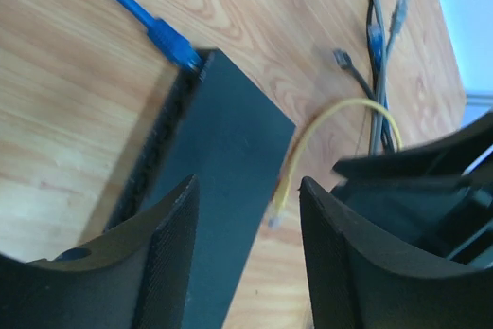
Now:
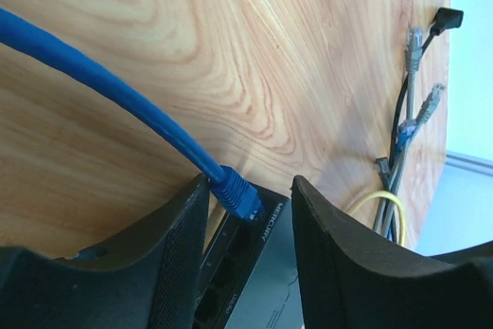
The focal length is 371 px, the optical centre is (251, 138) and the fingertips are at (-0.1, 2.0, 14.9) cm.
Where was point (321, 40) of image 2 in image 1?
out of view
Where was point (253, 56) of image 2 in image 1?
out of view
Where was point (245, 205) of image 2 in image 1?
[180, 51]
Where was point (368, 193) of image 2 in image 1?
[346, 98]
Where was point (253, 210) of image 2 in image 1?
[190, 58]
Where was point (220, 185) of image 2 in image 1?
[153, 29]
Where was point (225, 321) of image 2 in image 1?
[175, 138]
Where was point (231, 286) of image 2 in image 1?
[179, 115]
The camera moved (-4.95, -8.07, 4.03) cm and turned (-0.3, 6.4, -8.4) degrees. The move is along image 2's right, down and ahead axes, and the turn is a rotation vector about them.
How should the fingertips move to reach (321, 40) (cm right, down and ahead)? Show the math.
Match in image 1: out of view, so can't triangulate
Depth by eye ≈ 20.5 cm
Right of the camera = (x − centre x) × depth ÷ focal length = (321 − 251) × 20.5 ÷ 371 = 3.9 cm
Down from the camera = (y − centre y) × depth ÷ focal length = (40 − 138) × 20.5 ÷ 371 = -5.4 cm
Offset = (right, down, depth) − fingertips = (3.9, -5.4, 20.5) − (-0.1, 2.0, 14.9) = (4.0, -7.4, 5.6) cm
Between the fingers? no
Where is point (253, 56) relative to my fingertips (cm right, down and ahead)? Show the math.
Match in image 1: out of view, so can't triangulate
Depth by eye ≈ 15.8 cm
Right of the camera = (x − centre x) × depth ÷ focal length = (253 − 251) × 15.8 ÷ 371 = 0.1 cm
Down from the camera = (y − centre y) × depth ÷ focal length = (56 − 138) × 15.8 ÷ 371 = -3.5 cm
Offset = (right, down, depth) − fingertips = (0.1, -3.5, 15.8) − (-0.1, 2.0, 14.9) = (0.2, -5.5, 0.9) cm
Between the fingers? no
